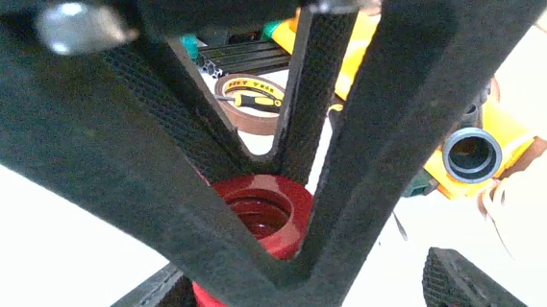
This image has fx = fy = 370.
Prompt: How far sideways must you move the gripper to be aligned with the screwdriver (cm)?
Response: 5.6 centimetres left

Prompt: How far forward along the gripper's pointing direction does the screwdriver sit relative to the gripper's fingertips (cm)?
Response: about 32.8 centimetres

